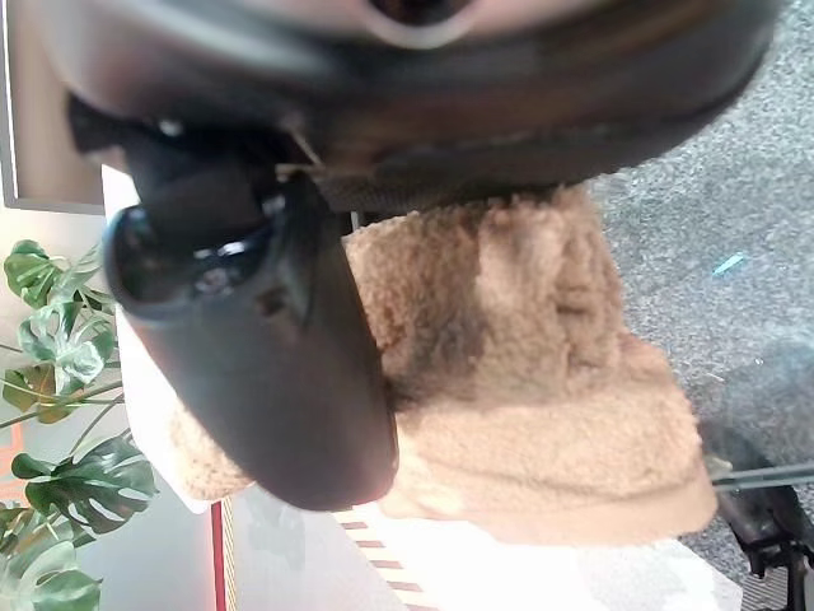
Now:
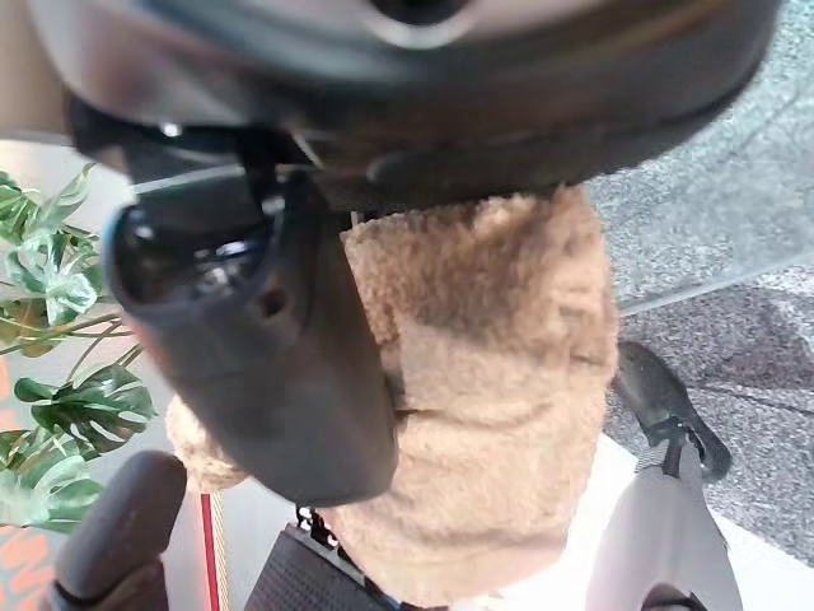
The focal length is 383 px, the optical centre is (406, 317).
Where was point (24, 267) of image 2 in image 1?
[35, 336]
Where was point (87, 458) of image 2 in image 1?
[78, 544]
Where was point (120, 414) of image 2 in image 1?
[120, 491]
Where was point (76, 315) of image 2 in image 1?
[83, 384]
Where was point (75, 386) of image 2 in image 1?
[75, 461]
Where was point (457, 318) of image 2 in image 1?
moved
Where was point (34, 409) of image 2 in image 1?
[31, 487]
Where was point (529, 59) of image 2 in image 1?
on the gripper
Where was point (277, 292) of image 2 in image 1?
on the gripper
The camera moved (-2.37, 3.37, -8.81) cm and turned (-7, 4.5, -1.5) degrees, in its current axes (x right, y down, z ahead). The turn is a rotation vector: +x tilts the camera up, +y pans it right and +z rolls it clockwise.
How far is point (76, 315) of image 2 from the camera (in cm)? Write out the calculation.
In image 1: (83, 384)
Lens distortion: small
With the camera's turn undone = (83, 384) rotated by (7, -4.5, 1.5) degrees = (31, 330)
Shift in x = 31 - 76 = -45 px
Pixels from centre = 31 - 406 = -375 px
Depth = (focal length × move right - pixels from centre × move ahead) / shift = (383 × (-2.37) - (-375) × (-8.81)) / (-45) = (-907.71 - 3303.75) / (-45) = -4211.46 / (-45) = 93.6 cm
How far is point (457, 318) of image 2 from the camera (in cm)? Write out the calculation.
In image 1: it moved, so can't triangulate
Depth by eye ≈ 8.5 cm
